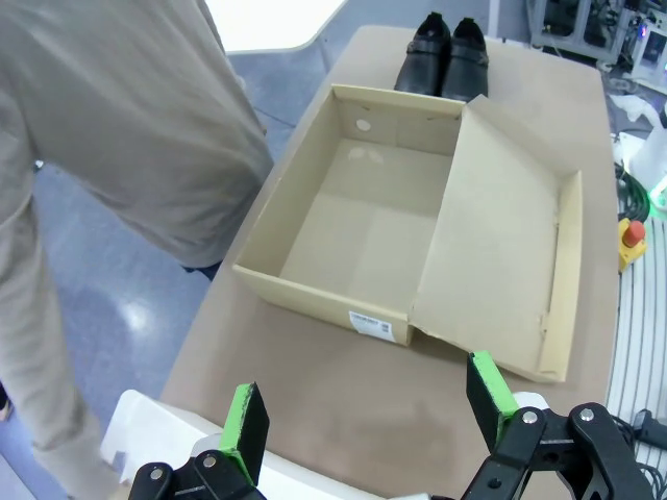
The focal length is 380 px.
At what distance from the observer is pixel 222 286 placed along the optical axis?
0.55 metres

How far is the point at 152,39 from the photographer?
1.131 feet

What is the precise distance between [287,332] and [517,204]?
367 millimetres

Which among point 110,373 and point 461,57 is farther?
point 110,373

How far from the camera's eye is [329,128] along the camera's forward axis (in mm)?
575

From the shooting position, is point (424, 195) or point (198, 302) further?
point (198, 302)

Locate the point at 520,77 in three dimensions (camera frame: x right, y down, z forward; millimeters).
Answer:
(377, -404, 661)

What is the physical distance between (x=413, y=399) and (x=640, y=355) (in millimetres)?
453

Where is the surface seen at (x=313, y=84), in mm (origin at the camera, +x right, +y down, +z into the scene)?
(-160, -1050, 1961)

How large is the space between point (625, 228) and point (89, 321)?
2062mm

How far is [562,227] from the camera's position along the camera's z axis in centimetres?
50.3

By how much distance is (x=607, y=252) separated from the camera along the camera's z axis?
0.49 meters

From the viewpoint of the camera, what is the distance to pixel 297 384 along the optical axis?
0.48m

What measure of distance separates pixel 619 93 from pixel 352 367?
8.920 feet

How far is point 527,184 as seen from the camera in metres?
0.51

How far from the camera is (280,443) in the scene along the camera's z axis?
44.7cm

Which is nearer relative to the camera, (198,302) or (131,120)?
(131,120)

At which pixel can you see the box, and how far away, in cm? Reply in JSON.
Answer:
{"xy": [375, 208], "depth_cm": 57.0}
